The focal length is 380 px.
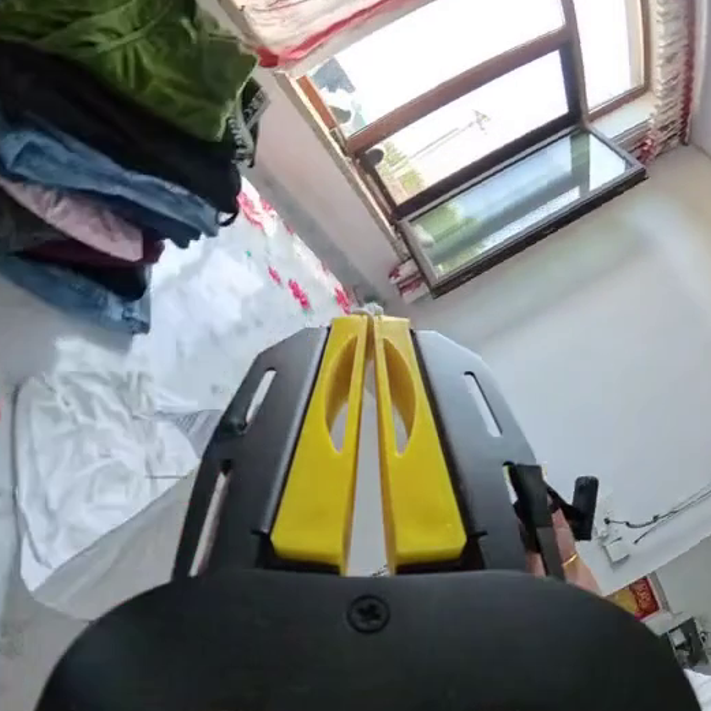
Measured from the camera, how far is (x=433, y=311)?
7.797 ft

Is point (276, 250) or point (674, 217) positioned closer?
point (276, 250)

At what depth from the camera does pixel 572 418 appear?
1776mm

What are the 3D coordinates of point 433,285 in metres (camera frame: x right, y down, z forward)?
(0.424, -0.377, 2.038)

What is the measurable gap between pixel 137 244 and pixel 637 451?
210.4 cm

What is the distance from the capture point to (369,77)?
1.630m

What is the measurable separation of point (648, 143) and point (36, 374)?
304.1 centimetres

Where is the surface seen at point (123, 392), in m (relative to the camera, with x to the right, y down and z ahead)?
(-0.361, 0.063, 0.540)

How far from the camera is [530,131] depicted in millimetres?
2002

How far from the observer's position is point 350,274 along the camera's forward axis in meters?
2.233

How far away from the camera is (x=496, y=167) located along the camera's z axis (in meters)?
2.112

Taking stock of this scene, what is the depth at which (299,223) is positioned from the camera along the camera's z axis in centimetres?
183.6

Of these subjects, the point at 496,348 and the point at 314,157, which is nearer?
the point at 314,157

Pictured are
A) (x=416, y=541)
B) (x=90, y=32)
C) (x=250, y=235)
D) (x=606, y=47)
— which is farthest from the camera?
(x=606, y=47)

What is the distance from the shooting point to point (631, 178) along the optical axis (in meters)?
1.623

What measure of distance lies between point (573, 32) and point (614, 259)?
1.355m

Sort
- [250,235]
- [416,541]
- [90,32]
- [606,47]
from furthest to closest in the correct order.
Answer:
1. [606,47]
2. [250,235]
3. [90,32]
4. [416,541]

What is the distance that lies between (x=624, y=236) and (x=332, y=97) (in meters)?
1.876

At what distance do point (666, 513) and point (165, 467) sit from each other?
203.0cm

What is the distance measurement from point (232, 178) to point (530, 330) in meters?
1.956

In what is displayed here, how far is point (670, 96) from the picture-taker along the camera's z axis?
1484 mm

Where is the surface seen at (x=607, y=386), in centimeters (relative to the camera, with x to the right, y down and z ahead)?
(130.0, 18.8, 173.1)

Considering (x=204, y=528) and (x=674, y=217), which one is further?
(x=674, y=217)
